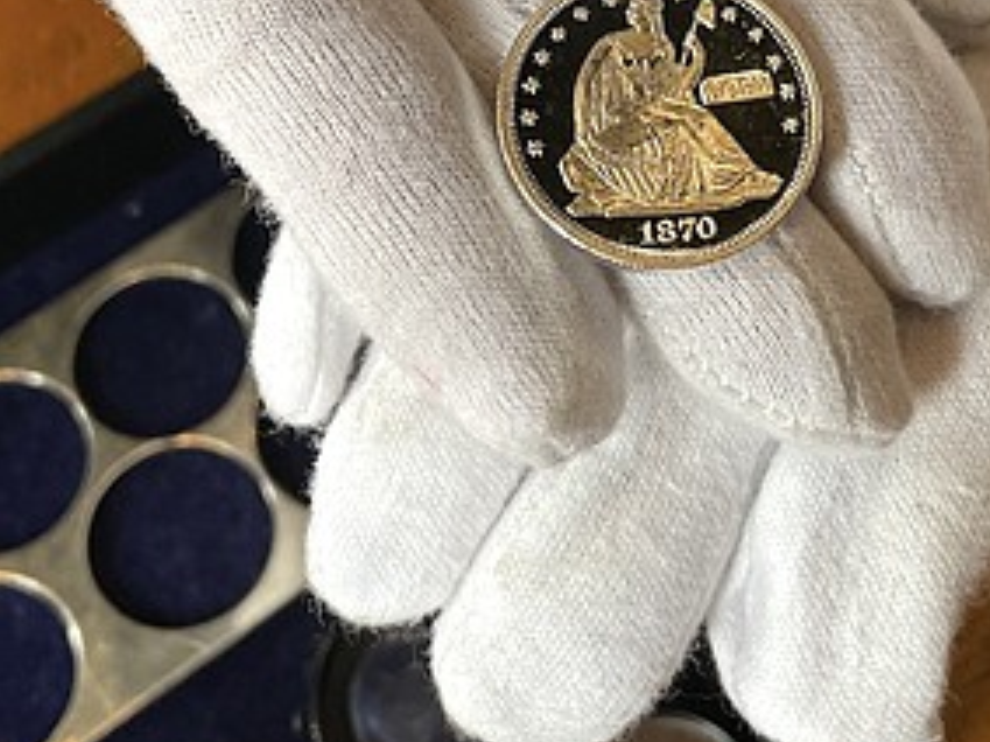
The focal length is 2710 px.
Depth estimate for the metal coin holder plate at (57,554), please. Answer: 0.343m.
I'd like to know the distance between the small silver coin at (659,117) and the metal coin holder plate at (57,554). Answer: 0.123m.
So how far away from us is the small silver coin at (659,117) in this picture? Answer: 0.260m.
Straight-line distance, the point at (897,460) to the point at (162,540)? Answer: 0.119m.
